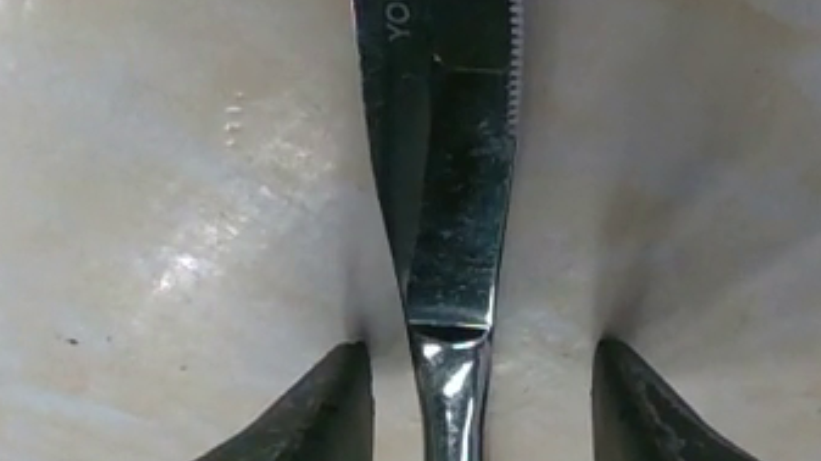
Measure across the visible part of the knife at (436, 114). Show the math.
Physical size ≈ 1.6 cm
Edges: (367, 122), (517, 106)
Size in pixels = sqrt((517 - 367)^2 + (122 - 106)^2) = 151 px
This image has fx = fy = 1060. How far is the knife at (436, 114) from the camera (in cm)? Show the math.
Distance = focal length * physical size / size in pixels = 1060 * 1.6 / 151 = 11.2 cm
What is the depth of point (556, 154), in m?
0.12
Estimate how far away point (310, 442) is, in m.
0.10
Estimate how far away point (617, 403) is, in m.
0.12
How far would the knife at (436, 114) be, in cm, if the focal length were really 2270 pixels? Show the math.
Distance = focal length * physical size / size in pixels = 2270 * 1.6 / 151 = 24.1 cm
